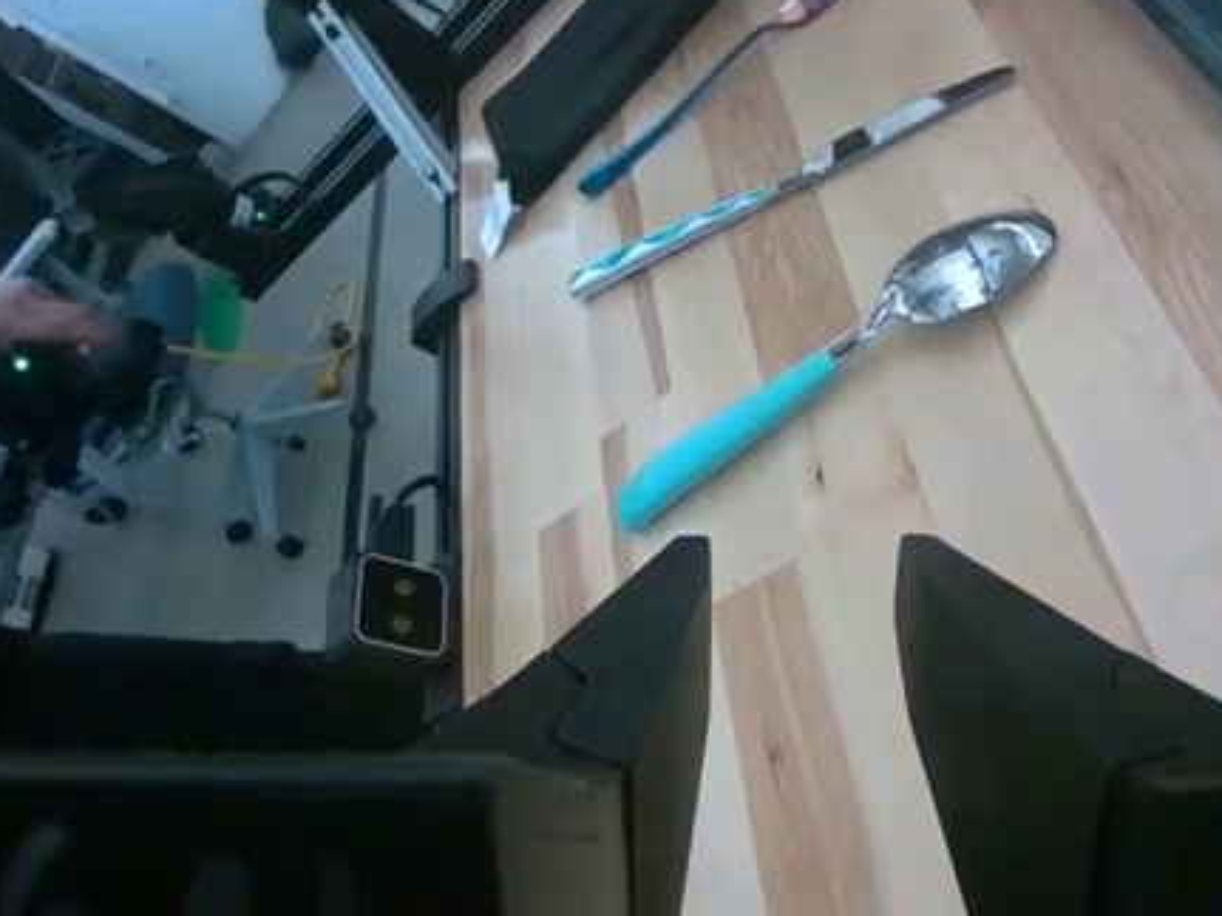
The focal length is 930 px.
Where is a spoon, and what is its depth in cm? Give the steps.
Location: (846, 347)
Edges: (629, 483), (1045, 217)
Size in pixels = √((1045 - 629)² + (483 - 217)²) = 494 px
True size ≈ 17.8 cm
Depth = focal length · true size / size in pixels = 930 · 17.8 / 494 = 33.5 cm
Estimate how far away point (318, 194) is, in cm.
73.8
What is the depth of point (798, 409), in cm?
33.5
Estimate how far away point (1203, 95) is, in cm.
27.9
